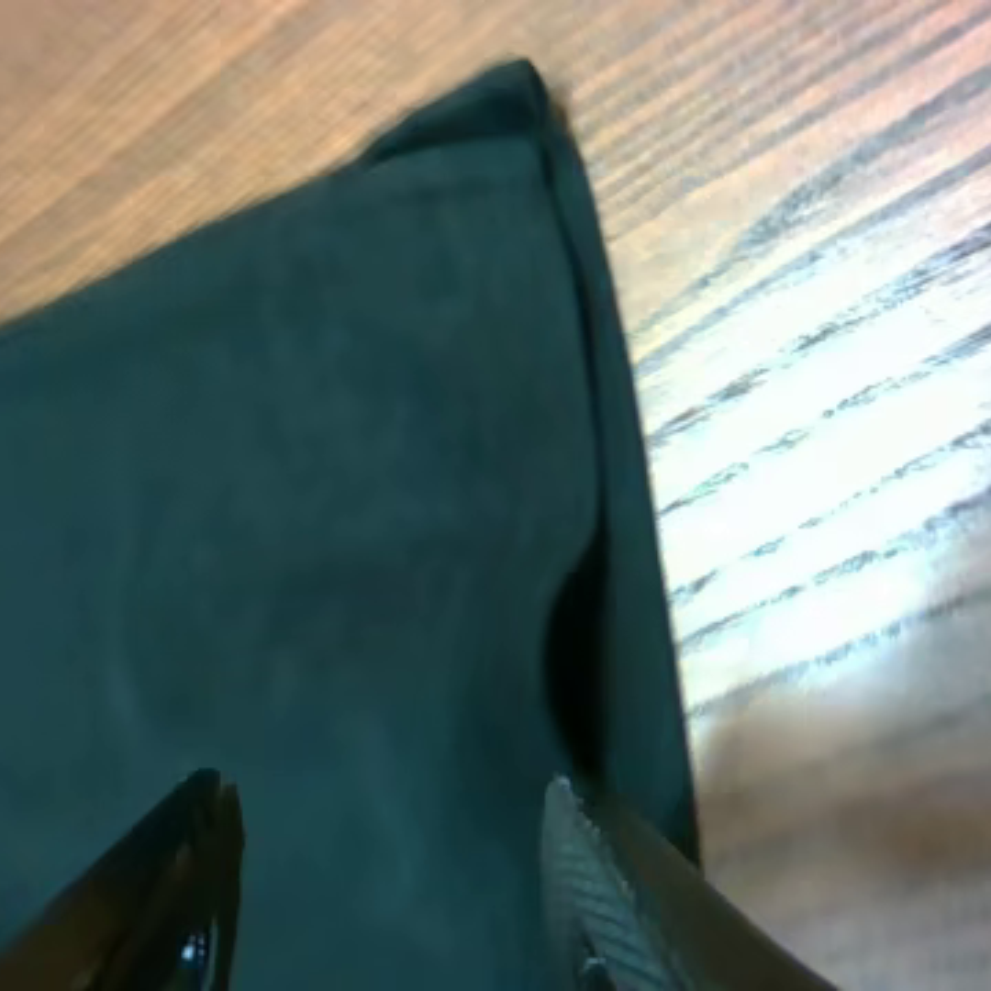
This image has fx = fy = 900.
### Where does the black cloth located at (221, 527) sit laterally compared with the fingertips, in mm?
Left 36 mm.

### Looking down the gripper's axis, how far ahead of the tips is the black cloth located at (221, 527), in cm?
9.7 cm.

